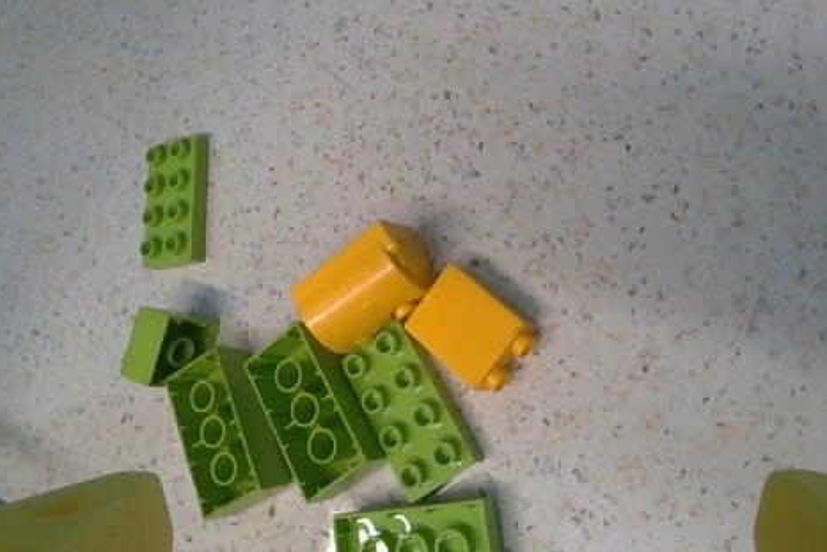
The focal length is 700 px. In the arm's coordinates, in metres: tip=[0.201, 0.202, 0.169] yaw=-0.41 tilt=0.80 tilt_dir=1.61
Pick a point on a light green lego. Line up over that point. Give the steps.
Light green lego: at (236, 462)
Spot straight below the gripper: (654, 452)
Gap right in the image ≈ -0.161 m
Gap up in the image ≈ -0.003 m
Image right, in the arm's axes = (cos(yaw), sin(yaw)) = (cos(-0.41), sin(-0.41)) = (0.917, -0.399)
Image up, in the arm's axes = (-sin(yaw), cos(yaw)) = (0.399, 0.917)
Move = gap right × image right + gap up × image up = -0.161 × (0.917, -0.399) + (-0.003) × (0.399, 0.917) = (-0.149, 0.061) m
Target = tip + move = (0.201, 0.202) + (-0.149, 0.061) = (0.052, 0.263) m
Length of the move = √((-0.149)² + 0.061²) = 0.161 m
Lined up before the move (within 0.02 m)? 0.161 ≥ 0.02, so no
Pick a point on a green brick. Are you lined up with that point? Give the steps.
Green brick: at (323, 432)
Spot straight below the gripper: (654, 452)
Gap right in the image ≈ -0.121 m
Gap up in the image ≈ 0.008 m
Image right, in the arm's axes = (cos(yaw), sin(yaw)) = (cos(-0.41), sin(-0.41)) = (0.917, -0.399)
Image up, in the arm's axes = (-sin(yaw), cos(yaw)) = (0.399, 0.917)
Move = gap right × image right + gap up × image up = -0.121 × (0.917, -0.399) + 0.008 × (0.399, 0.917) = (-0.108, 0.056) m
Target = tip + move = (0.201, 0.202) + (-0.108, 0.056) = (0.093, 0.258) m
Length of the move = √((-0.108)² + 0.056²) = 0.122 m
Lined up (within 0.02 m)? 0.122 ≥ 0.02, so no
